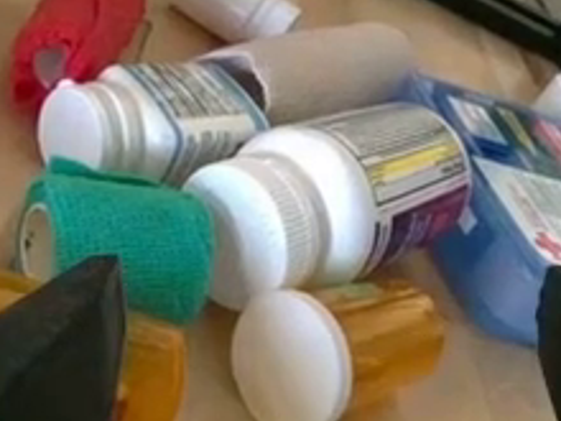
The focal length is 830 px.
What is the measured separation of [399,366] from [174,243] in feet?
0.271

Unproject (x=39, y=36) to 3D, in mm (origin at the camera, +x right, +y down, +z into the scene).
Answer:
(-90, -64, 300)

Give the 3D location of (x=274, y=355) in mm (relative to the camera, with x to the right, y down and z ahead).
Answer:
(-2, 42, 245)

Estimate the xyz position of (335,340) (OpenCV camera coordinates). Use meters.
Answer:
(0.015, 0.037, 0.242)

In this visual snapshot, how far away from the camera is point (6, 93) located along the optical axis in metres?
0.287

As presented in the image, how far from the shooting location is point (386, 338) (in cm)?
26.2

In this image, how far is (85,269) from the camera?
0.334 ft

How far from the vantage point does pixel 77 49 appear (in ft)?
0.964

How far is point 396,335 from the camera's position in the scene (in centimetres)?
26.5

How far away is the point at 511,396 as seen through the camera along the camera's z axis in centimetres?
30.4

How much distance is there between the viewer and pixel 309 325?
0.244 m

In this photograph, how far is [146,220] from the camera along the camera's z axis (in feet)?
0.763

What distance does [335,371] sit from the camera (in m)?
0.239
